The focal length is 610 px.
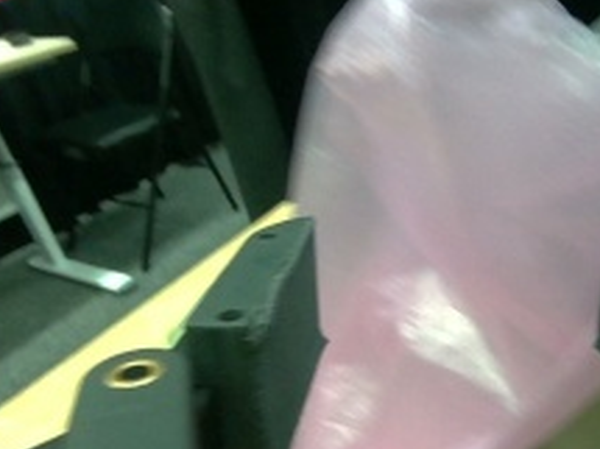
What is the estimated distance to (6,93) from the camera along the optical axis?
2.188 m

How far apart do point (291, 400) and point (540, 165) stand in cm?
10.7

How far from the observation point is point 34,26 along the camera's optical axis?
2.243 m

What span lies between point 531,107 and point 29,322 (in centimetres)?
202.1

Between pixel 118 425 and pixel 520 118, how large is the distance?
5.30 inches

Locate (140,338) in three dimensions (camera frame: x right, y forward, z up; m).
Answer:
(-0.139, 0.576, -0.104)

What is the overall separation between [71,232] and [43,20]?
0.724 m

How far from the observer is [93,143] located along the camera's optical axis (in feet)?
6.415

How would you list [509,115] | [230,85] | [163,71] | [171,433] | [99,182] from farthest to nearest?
[99,182] > [163,71] > [230,85] > [509,115] > [171,433]

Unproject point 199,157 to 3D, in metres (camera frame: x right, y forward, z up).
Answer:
(-0.401, 2.680, 0.277)

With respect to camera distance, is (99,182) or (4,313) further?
(99,182)

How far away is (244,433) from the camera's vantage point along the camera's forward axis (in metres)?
0.079

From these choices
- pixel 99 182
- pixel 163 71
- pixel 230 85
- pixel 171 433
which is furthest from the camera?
pixel 99 182

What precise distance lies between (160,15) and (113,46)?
0.932 ft

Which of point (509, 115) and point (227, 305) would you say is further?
point (509, 115)

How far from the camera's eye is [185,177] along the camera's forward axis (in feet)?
8.810

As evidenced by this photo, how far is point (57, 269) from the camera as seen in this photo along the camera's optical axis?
215.4 cm

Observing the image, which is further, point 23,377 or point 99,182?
point 99,182

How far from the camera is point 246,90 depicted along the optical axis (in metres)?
1.561

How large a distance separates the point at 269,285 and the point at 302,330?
0.046 feet

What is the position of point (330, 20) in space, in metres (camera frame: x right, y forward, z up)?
(0.074, 1.377, 0.450)

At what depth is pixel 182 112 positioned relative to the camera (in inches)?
88.32

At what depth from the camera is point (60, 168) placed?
2.351 m
